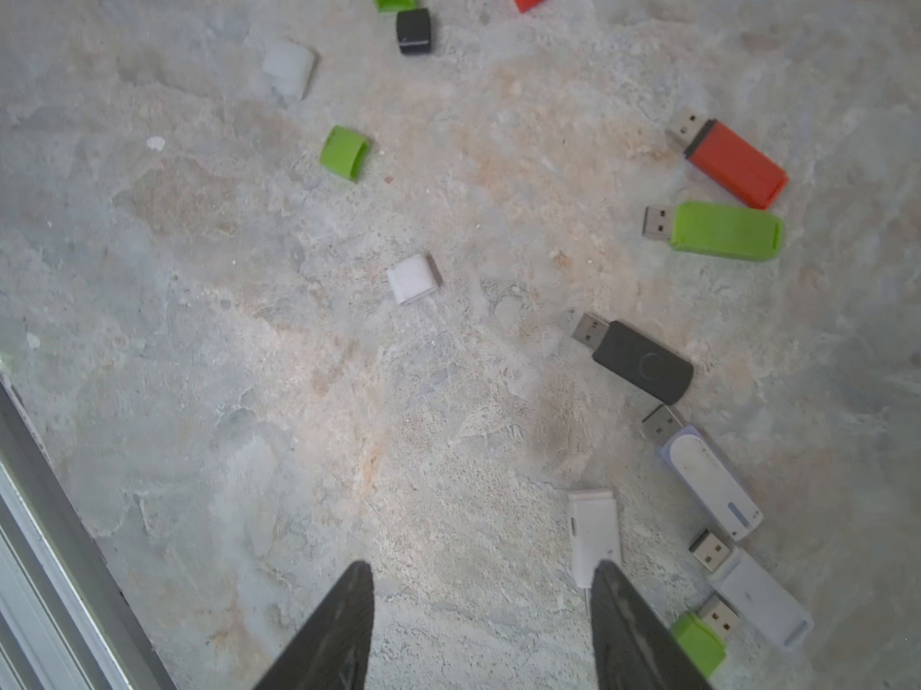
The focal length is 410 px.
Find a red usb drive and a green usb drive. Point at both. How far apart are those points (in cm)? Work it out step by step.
Red usb drive: pixel (748, 174), depth ≈ 17.8 cm
Green usb drive: pixel (724, 231), depth ≈ 17.8 cm
Offset across the image ≈ 2.5 cm
Depth offset = 17.8 − 17.8 = 0.0 cm
Straight-line distance = √(offset across the image² + depth offset²) = √(2.5² + 0.0²) = 2.5 cm
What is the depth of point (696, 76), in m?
0.19
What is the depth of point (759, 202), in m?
0.18
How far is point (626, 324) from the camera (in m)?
0.19
